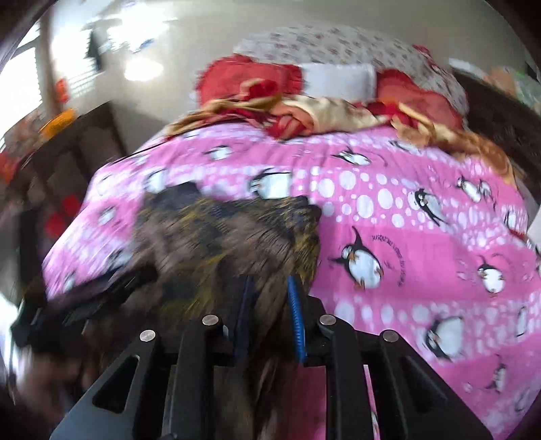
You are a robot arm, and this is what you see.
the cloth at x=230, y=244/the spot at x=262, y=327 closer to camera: the spot at x=262, y=327
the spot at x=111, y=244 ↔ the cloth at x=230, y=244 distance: 195 mm
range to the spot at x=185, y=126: 343 mm
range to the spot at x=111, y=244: 232 mm
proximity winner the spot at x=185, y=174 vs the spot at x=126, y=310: the spot at x=126, y=310
